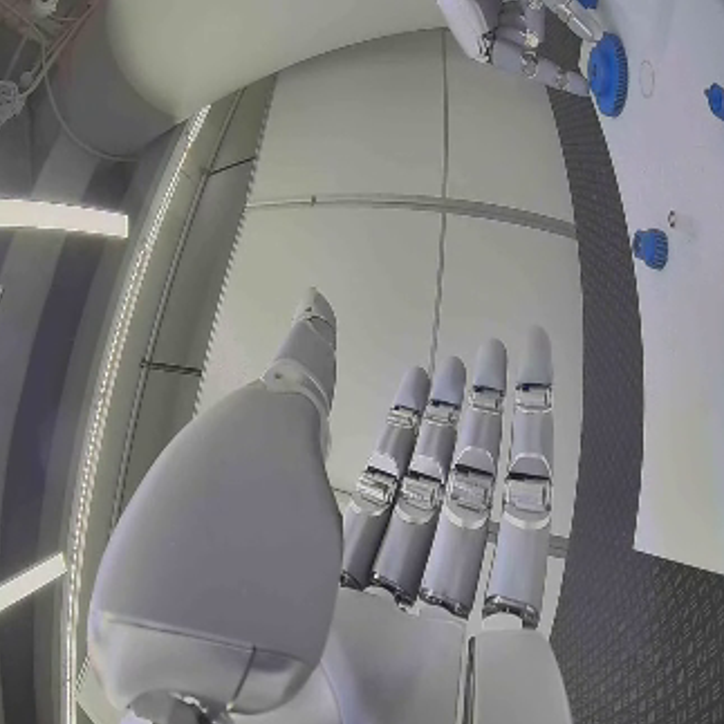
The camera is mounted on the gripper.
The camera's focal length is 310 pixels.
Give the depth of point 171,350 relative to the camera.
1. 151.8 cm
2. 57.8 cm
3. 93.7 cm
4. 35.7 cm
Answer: 1
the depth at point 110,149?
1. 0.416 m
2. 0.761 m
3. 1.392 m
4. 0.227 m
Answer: 3
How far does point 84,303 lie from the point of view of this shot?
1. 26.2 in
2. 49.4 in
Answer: 2
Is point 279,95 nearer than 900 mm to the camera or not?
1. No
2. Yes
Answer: 1
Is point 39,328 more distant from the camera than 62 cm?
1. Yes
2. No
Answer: 1
